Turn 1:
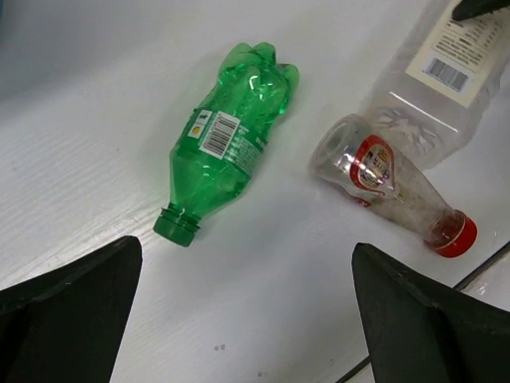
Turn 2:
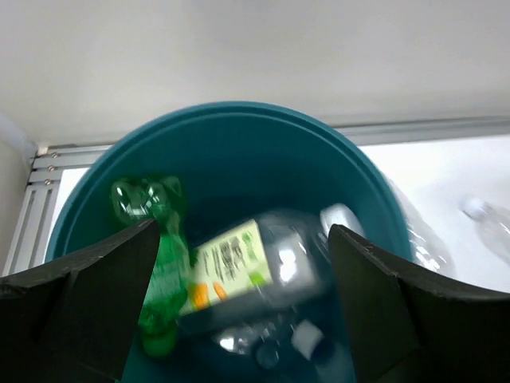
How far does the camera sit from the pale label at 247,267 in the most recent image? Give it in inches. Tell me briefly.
The pale label at 247,267 in the most recent image sits about 10.1 in away.

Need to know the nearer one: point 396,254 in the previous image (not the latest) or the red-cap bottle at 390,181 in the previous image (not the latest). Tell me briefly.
Going with the red-cap bottle at 390,181 in the previous image (not the latest).

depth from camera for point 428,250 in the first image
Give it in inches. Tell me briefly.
13.8 in, roughly.

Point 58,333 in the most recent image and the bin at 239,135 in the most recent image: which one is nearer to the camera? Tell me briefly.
Should be point 58,333 in the most recent image.

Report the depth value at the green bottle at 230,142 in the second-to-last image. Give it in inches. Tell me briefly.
10.7 in from the camera.

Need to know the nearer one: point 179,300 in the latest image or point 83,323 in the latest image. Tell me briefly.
That would be point 83,323 in the latest image.

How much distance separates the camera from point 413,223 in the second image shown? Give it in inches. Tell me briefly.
Roughly 19.7 in from the viewpoint.

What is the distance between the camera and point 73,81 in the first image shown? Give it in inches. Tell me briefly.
That's 12.5 in.

